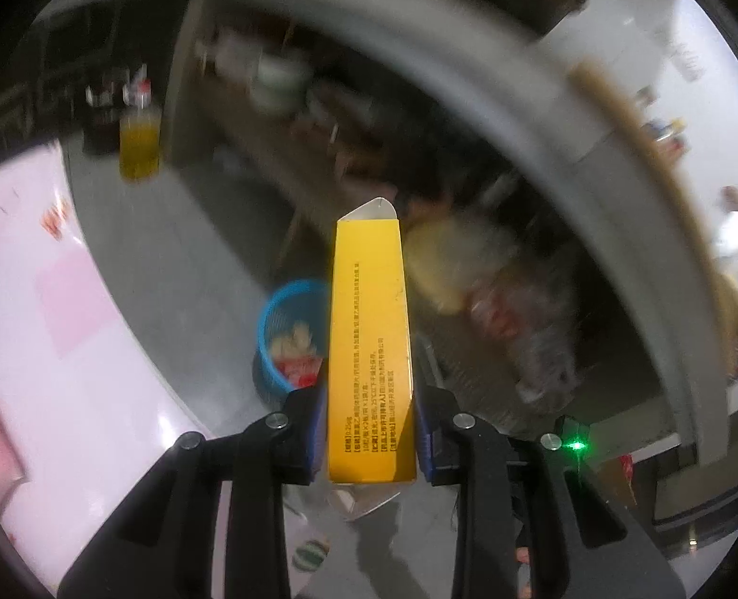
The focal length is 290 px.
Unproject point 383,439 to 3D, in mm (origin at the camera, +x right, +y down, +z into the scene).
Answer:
(5, 47, 90)

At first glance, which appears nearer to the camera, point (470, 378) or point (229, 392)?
point (470, 378)

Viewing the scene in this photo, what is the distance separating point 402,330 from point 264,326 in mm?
448

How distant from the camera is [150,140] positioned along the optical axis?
661mm

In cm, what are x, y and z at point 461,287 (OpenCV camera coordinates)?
(16.3, -2.0, 49.8)

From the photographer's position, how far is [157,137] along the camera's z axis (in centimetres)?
67.8

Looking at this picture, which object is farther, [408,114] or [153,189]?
[153,189]

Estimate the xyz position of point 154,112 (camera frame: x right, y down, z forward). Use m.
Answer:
(-0.693, -0.598, 0.596)

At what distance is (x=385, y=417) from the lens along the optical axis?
0.09 metres

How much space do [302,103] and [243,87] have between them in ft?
0.70

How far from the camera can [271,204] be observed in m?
0.96

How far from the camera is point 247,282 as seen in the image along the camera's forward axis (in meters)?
0.78

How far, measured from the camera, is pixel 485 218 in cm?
53.7

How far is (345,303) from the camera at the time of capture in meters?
0.12

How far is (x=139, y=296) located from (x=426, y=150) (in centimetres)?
83.0

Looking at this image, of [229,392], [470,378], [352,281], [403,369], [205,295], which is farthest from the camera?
[205,295]

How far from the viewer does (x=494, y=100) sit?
0.23 m

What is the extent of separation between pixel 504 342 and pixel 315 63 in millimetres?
807

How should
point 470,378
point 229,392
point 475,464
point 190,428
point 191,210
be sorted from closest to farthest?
1. point 475,464
2. point 190,428
3. point 470,378
4. point 229,392
5. point 191,210

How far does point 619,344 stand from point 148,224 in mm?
1270

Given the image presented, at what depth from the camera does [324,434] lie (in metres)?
0.09

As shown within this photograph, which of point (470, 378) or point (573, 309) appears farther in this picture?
point (470, 378)

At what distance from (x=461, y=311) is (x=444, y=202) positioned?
0.23m
